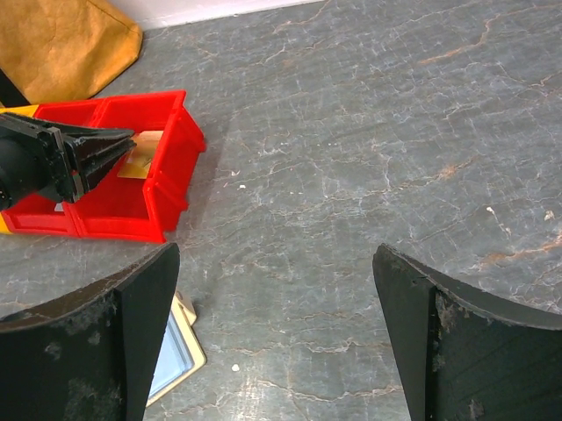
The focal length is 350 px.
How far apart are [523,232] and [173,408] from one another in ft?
1.202

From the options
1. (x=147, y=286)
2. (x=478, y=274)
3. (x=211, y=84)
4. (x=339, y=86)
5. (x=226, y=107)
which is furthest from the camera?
(x=211, y=84)

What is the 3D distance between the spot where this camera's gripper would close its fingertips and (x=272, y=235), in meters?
0.231

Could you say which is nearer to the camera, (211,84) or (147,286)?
(147,286)

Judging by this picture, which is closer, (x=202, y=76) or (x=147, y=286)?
(x=147, y=286)

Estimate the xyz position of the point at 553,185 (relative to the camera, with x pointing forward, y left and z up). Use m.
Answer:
(0.326, -0.262, 0.025)

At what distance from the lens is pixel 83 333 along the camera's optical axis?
0.077 m

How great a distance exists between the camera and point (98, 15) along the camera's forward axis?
0.563 metres

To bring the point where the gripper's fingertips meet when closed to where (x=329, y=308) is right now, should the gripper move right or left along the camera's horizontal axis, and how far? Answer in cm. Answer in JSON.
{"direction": "right", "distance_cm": 5.0}

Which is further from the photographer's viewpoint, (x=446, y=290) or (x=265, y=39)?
(x=265, y=39)

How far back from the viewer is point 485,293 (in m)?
0.092

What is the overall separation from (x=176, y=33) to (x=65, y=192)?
16.37 inches

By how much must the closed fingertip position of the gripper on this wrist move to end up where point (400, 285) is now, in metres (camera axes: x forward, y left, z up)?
(-0.032, -0.044, -0.008)

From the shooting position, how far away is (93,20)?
1.835 ft

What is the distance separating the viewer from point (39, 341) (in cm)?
6.3

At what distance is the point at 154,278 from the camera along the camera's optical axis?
12.1 centimetres

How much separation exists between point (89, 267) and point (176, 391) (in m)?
0.199

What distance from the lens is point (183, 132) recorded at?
41.7cm

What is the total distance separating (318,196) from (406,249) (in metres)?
0.110

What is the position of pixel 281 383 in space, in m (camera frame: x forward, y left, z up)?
(0.309, -0.002, -0.156)

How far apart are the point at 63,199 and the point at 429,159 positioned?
1.260 ft

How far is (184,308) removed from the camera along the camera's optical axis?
33.6cm

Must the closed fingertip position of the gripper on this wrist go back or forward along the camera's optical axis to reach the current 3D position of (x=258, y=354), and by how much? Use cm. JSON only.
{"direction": "forward", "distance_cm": 17.6}

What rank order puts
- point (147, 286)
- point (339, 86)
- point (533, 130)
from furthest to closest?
1. point (339, 86)
2. point (533, 130)
3. point (147, 286)

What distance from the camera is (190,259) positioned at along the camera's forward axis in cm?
39.4

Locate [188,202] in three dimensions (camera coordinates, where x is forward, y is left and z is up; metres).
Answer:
(0.433, 0.115, 0.012)
